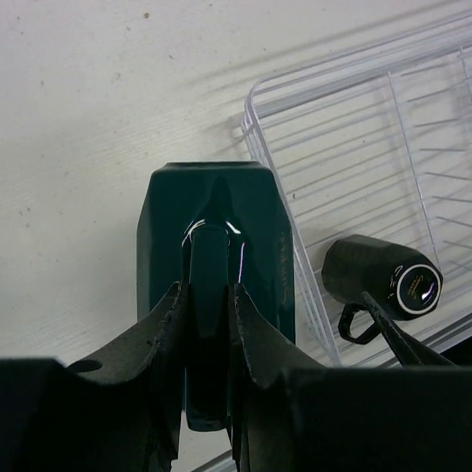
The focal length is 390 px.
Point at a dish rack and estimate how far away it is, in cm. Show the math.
Position in the image: (403, 139)
Edge pixels: (384, 41), (464, 315)
Span in the image = sqrt((464 - 384)^2 + (315 - 41)^2) = 285 px
Real span: about 38.3 cm
Depth = focal length * real span / span in the image = 390 * 38.3 / 285 = 52.4 cm
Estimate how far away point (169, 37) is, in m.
0.412
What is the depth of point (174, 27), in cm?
41.2
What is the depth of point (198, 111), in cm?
42.6
